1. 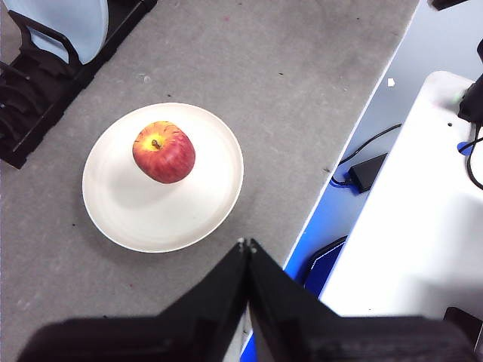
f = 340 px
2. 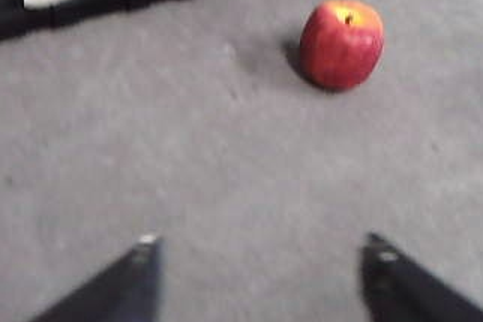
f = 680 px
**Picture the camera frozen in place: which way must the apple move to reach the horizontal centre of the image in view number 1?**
Right.

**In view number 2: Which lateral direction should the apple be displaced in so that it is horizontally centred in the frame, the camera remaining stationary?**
Left.

